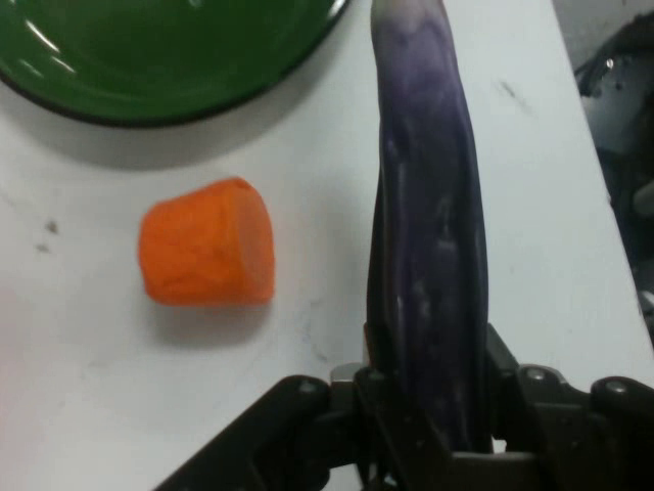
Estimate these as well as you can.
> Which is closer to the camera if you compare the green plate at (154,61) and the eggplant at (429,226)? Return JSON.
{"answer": "eggplant"}
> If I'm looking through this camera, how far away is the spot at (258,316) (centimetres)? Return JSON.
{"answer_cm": 30.0}
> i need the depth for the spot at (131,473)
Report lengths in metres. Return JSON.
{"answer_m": 0.293}
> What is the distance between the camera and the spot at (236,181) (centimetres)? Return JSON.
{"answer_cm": 27.0}
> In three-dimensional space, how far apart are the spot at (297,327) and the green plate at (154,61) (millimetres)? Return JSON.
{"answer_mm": 156}
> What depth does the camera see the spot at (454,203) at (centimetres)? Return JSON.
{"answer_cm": 16.2}
